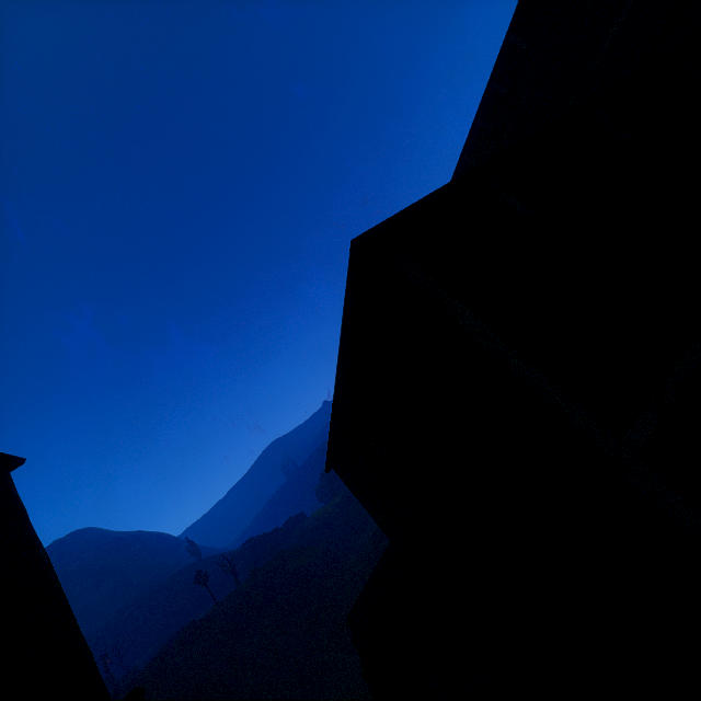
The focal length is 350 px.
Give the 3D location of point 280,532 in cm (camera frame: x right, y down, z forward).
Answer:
(-932, 2444, 4697)

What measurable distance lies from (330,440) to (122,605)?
211 feet

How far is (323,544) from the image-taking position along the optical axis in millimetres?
38156

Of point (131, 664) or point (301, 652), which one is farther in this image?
point (131, 664)

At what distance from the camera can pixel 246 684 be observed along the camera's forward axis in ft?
62.8

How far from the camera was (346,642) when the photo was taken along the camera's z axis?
20.6 m

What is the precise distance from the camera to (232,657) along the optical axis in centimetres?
2066

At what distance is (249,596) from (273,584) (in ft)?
6.30

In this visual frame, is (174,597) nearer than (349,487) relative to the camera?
No

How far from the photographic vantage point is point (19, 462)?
7.39 m

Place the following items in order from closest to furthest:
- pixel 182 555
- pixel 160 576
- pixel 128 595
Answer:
1. pixel 128 595
2. pixel 160 576
3. pixel 182 555

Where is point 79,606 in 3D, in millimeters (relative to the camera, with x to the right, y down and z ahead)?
(-39735, 37488, 51375)

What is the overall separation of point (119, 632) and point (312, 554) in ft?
99.3

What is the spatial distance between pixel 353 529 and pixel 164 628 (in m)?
26.0

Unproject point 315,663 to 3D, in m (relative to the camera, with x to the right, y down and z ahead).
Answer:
(-2.01, 18.18, 20.38)

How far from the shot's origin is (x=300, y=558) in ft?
105

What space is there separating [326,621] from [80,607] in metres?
51.7

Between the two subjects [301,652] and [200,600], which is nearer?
[301,652]

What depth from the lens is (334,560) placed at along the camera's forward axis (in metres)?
31.2

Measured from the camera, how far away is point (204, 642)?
2292cm

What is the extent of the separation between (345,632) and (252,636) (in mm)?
6213

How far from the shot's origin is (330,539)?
40.0m

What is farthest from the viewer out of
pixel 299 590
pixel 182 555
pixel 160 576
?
pixel 182 555
